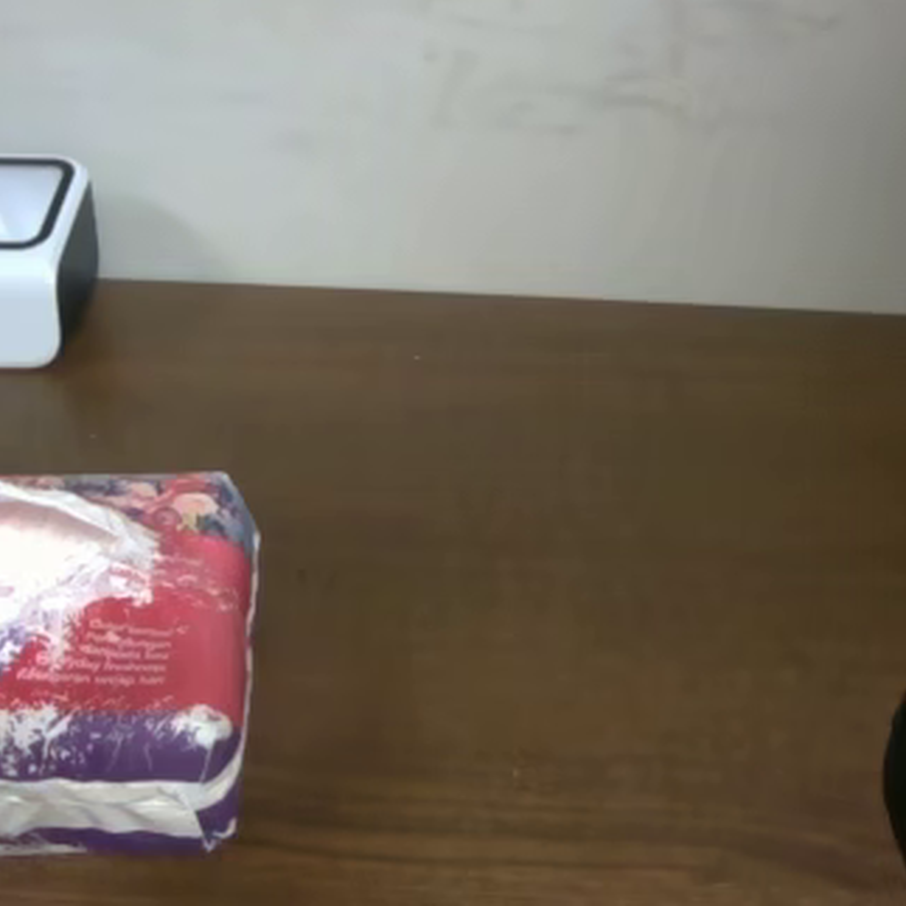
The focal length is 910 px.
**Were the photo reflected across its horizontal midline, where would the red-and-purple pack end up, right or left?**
left

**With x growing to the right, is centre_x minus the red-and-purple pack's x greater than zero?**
yes

